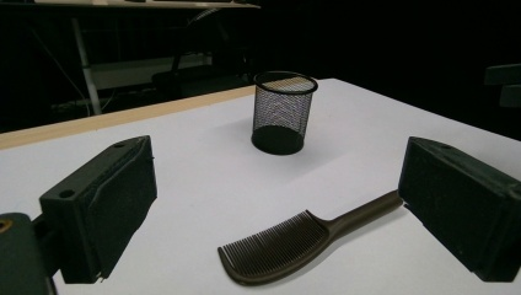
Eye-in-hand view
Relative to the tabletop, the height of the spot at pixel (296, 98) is 8.9 cm.
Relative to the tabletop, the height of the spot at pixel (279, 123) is 5.1 cm.
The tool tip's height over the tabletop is 15.5 cm.
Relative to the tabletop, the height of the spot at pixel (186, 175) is 0.0 cm.
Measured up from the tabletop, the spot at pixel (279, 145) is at 1.6 cm.
